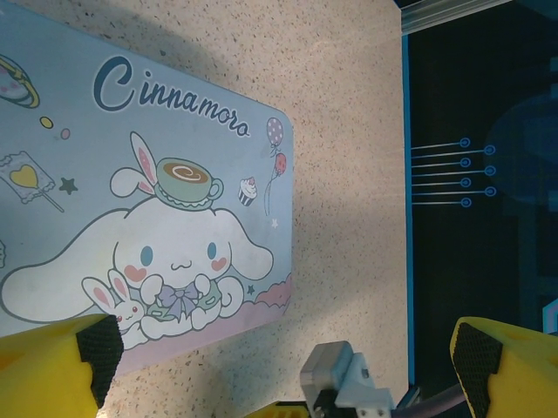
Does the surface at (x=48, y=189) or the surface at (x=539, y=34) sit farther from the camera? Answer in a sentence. The surface at (x=539, y=34) is farther.
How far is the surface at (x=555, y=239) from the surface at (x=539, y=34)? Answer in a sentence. It comes to 336mm.
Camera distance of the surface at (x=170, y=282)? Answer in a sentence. I'd estimate 148mm.
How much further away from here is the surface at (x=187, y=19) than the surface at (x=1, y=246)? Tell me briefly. Roughly 146mm.
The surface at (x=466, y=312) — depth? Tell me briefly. 622mm, roughly.
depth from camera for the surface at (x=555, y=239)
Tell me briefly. Around 542mm.
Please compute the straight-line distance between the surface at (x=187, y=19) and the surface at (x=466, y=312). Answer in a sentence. They're about 649mm apart.
